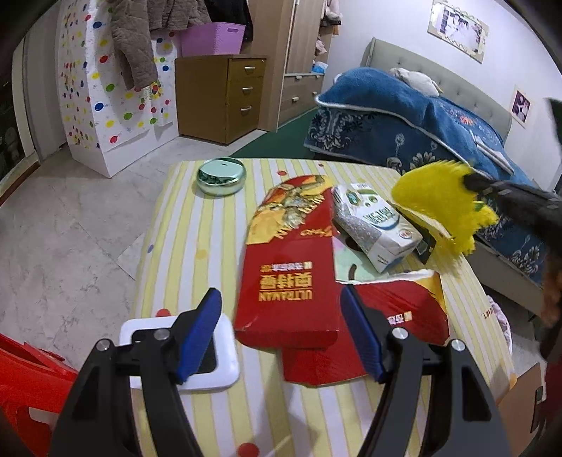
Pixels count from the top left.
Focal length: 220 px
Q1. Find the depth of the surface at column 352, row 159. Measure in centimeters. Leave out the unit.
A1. 55.1

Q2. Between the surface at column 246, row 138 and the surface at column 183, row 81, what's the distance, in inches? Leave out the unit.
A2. 23.9

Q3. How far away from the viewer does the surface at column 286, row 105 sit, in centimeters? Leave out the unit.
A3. 149.7

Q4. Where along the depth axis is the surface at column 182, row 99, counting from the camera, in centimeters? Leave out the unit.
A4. 114.9

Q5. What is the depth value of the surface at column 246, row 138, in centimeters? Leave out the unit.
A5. 139.5

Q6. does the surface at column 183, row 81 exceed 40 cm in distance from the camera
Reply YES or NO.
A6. YES.

